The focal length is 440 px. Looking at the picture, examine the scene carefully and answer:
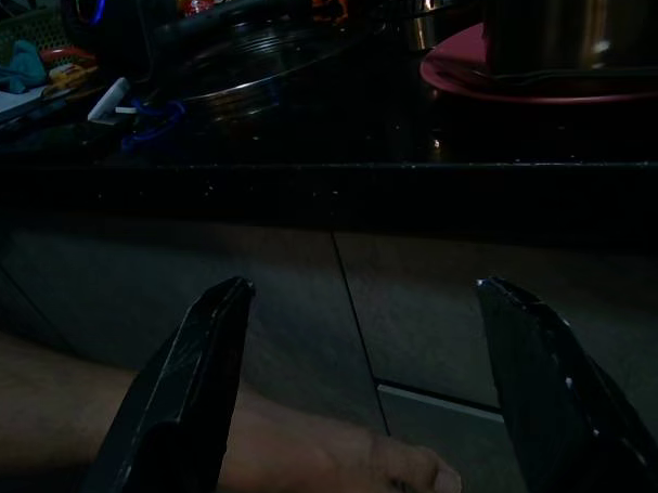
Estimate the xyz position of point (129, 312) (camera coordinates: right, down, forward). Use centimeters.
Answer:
(-26.0, 8.6, 57.8)

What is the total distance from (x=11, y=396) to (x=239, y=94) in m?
0.30

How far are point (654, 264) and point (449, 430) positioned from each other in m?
0.26

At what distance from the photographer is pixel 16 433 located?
24.4 cm

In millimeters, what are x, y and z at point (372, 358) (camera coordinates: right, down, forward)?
(39, 100, 397)

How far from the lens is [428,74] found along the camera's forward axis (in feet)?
0.93

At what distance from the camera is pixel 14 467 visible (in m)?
0.25

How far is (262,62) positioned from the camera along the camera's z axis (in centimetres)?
48.3

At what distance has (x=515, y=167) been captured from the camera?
8.12 inches

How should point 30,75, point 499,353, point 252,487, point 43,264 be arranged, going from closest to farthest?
point 499,353, point 252,487, point 43,264, point 30,75

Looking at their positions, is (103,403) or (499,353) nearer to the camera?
(499,353)

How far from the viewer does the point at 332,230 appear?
0.975 feet

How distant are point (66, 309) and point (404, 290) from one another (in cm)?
58.4

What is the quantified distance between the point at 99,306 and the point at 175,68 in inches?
13.25

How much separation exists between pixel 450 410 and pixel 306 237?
8.06 inches

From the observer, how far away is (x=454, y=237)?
0.837ft

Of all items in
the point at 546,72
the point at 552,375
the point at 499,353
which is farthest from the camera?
the point at 546,72

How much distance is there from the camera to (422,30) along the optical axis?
40.1 centimetres

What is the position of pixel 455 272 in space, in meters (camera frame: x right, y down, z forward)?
(0.084, 0.017, 0.290)

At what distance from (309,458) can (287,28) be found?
1.575ft

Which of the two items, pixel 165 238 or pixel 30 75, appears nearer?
pixel 165 238

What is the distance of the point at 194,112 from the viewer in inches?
16.98

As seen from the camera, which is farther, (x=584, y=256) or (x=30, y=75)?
(x=30, y=75)
